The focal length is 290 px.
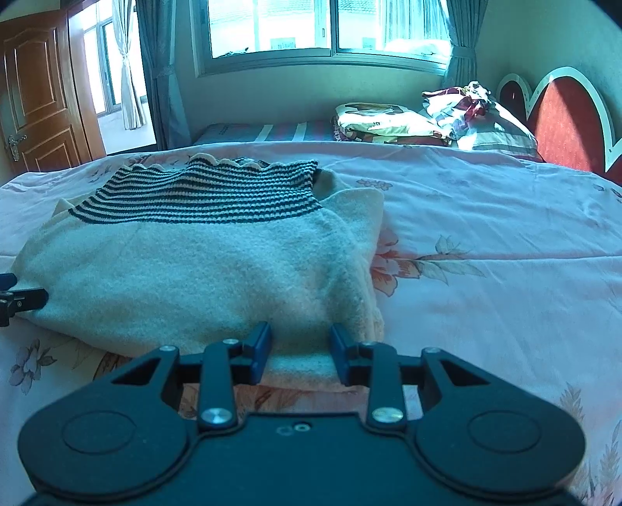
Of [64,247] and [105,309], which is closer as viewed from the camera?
[105,309]

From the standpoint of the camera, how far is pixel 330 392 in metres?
0.14

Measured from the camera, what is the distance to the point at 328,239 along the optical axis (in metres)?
0.21

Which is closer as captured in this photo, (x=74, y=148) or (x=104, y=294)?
(x=104, y=294)

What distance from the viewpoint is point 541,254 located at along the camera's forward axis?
0.692ft

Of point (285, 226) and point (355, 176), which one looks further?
point (355, 176)

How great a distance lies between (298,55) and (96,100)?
3256mm

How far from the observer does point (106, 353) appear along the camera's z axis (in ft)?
0.51

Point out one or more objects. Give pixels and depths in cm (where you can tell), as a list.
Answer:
- red heart-shaped headboard (567,124)
- sweater (202,265): 19.0 cm
- wooden door (39,97)
- window (331,27)

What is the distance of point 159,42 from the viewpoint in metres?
1.19

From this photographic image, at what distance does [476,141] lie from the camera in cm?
97.2

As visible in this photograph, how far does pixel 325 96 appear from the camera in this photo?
1.55 m

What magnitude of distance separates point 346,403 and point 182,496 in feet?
0.37

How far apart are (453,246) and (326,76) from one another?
1685mm

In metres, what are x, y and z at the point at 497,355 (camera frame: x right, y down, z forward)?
(0.122, 0.056, 0.146)

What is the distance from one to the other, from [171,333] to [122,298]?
0.05 metres

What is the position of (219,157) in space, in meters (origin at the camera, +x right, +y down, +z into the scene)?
(-0.123, -0.159, 0.392)

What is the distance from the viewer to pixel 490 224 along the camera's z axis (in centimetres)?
25.0
